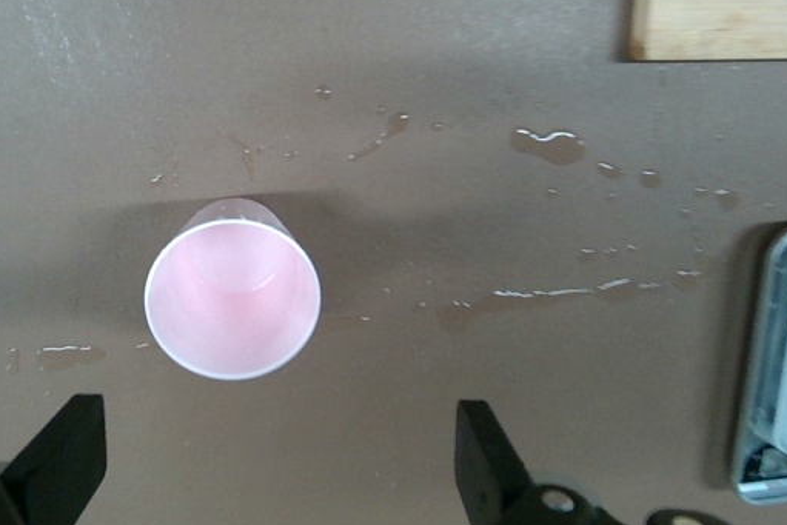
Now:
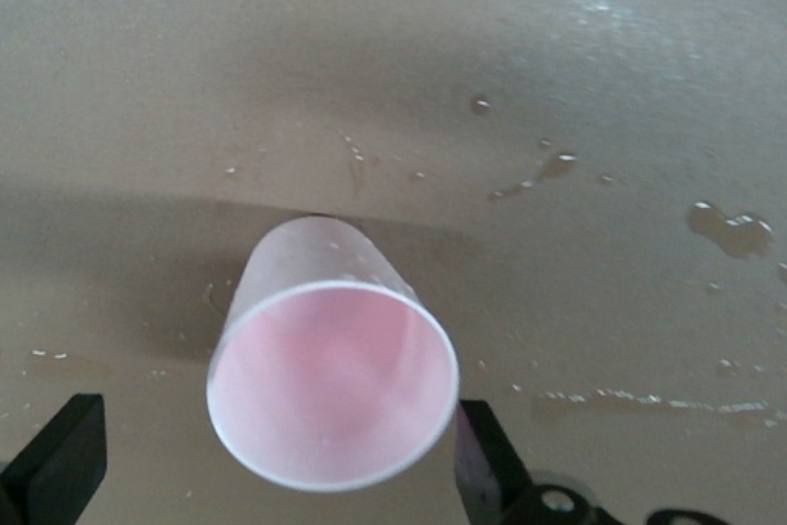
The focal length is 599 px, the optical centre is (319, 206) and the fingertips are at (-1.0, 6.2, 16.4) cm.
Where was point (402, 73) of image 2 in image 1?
[261, 83]
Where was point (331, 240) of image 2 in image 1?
[223, 206]
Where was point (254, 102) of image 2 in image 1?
[161, 126]
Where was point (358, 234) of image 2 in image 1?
[253, 203]
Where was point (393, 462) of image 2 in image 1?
[292, 348]
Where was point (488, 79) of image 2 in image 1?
[324, 73]
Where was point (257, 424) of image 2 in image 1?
[199, 345]
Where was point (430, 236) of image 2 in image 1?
[315, 196]
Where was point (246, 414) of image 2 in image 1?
[188, 338]
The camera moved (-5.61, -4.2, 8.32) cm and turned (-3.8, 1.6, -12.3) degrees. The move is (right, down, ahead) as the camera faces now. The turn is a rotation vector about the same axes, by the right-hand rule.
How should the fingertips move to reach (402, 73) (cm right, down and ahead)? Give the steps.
Same point in image 1: (261, 83)
Lens distortion: small
Without the rotation = (261, 83) rotated by (3.8, -1.6, 12.3) degrees = (275, 29)
Disparity in x = 275 - 402 = -127 px
Pixels from centre = 275 - 319 = -44 px
Depth = (focal length * move right - pixels from centre * move ahead) / disparity = (599 * (-5.61) - (-44) * 8.32) / (-127) = (-3360.39 - (-366.08)) / (-127) = -2994.31 / (-127) = 23.6 cm
Right of the camera = (x - centre x) * depth / focal length = (402 - 319) * 23.6 / 599 = 3.3 cm
Down from the camera = (y - centre y) * depth / focal length = (73 - 206) * 23.6 / 599 = -5.2 cm
From the fingertips = (right, down, depth) - fingertips = (3.3, -5.2, 23.6) - (-1.0, 6.2, 16.4) = (4.3, -11.4, 7.2) cm
Between the fingers? no
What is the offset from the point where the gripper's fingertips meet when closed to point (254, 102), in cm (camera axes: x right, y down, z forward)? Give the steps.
Same point in image 1: (161, 126)
Lens distortion: small
Without the rotation = (161, 126) rotated by (3.8, -1.6, 12.3) degrees = (166, 50)
Disparity in x = 166 - 254 = -88 px
Pixels from centre = 166 - 319 = -153 px
Depth = (focal length * move right - pixels from centre * move ahead) / disparity = (599 * (-5.61) - (-153) * 8.32) / (-88) = (-3360.39 - (-1272.96)) / (-88) = -2087.43 / (-88) = 23.7 cm
Right of the camera = (x - centre x) * depth / focal length = (254 - 319) * 23.7 / 599 = -2.6 cm
Down from the camera = (y - centre y) * depth / focal length = (102 - 206) * 23.7 / 599 = -4.1 cm
From the fingertips = (right, down, depth) - fingertips = (-2.6, -4.1, 23.7) - (-1.0, 6.2, 16.4) = (-1.6, -10.3, 7.3) cm
Between the fingers? no
